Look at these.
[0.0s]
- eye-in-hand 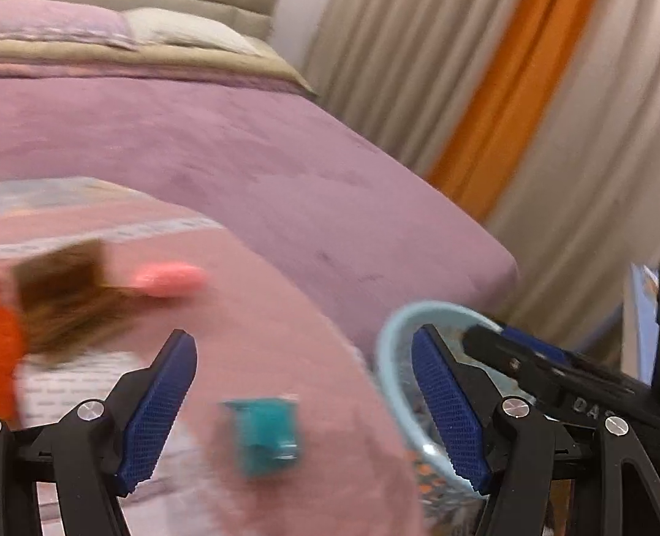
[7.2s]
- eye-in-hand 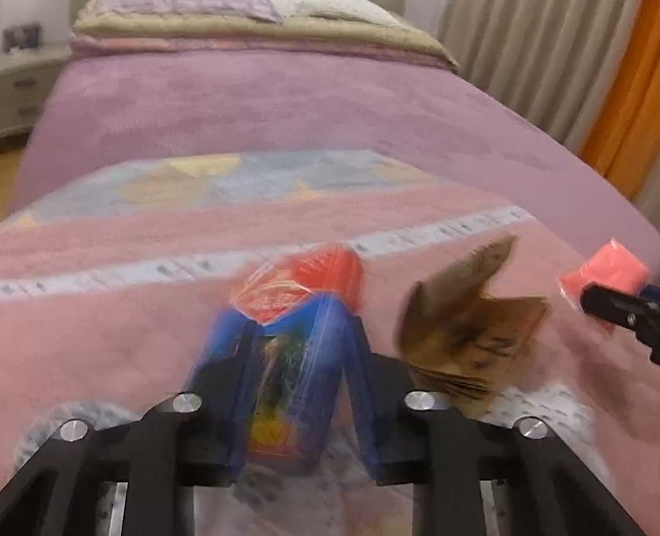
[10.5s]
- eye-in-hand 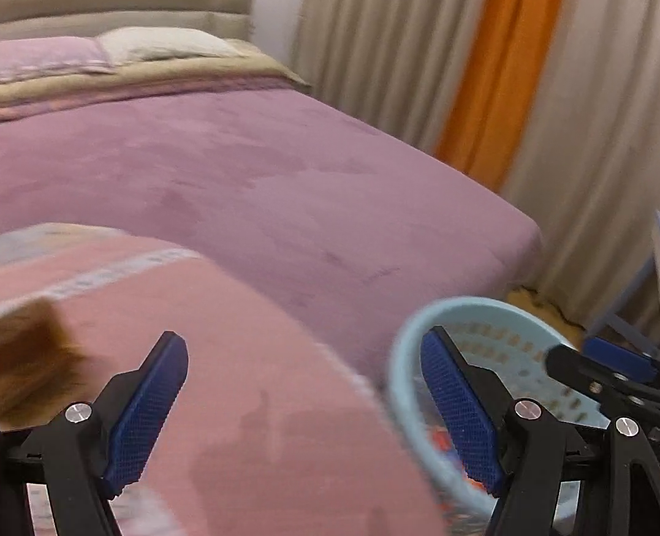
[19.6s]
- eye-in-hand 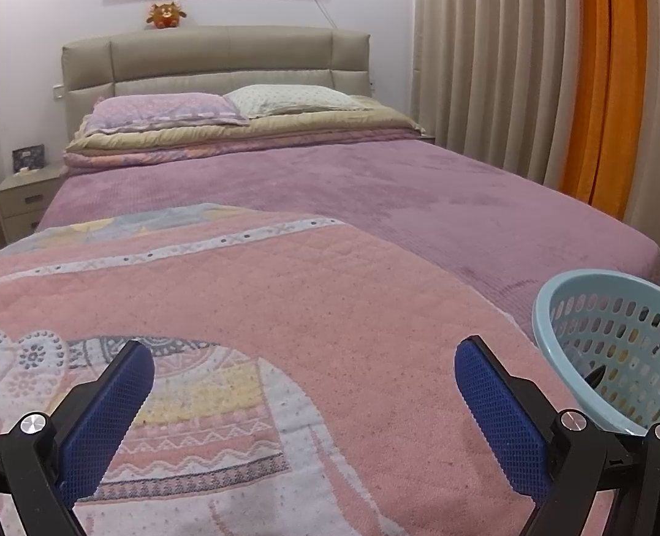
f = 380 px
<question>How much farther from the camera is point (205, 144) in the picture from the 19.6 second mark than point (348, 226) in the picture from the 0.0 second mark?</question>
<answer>0.52 m.</answer>
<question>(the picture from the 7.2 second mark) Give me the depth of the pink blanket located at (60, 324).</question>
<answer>0.14 m.</answer>
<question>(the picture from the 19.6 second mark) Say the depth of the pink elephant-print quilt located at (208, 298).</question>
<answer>0.26 m.</answer>
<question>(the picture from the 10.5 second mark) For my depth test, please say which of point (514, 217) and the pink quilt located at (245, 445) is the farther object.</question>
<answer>Point (514, 217).</answer>
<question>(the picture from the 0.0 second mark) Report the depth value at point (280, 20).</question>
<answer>2.18 m.</answer>
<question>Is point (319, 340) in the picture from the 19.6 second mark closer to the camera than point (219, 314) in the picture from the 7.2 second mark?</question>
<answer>No.</answer>
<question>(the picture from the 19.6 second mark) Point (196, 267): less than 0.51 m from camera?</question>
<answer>Yes.</answer>
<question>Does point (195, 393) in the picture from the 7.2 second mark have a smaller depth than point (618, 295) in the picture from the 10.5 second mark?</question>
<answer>Yes.</answer>
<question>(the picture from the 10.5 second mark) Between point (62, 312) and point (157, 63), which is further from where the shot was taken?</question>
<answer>Point (157, 63).</answer>
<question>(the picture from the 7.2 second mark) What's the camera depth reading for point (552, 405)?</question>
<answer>0.18 m.</answer>
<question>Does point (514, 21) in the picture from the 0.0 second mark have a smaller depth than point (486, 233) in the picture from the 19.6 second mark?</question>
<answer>No.</answer>
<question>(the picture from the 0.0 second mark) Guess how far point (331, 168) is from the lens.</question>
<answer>1.16 m.</answer>
